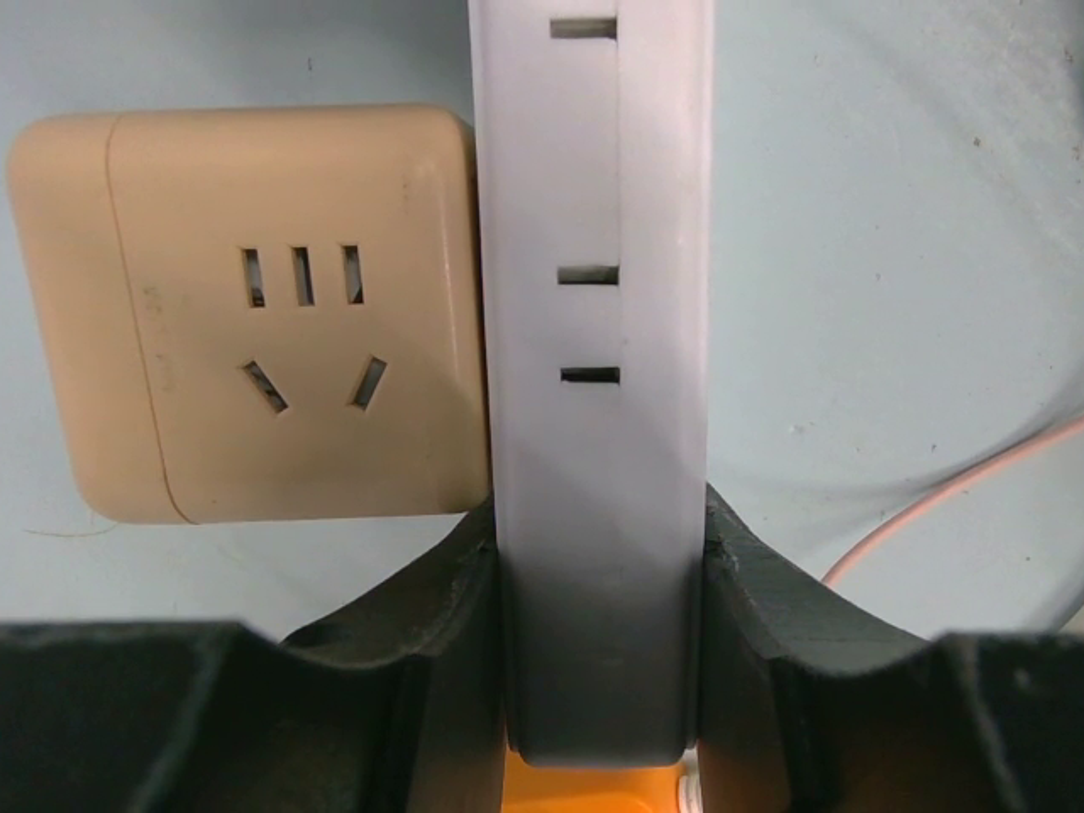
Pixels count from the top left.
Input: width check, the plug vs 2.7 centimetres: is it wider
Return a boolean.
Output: True
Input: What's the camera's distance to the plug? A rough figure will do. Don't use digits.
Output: Nine centimetres.
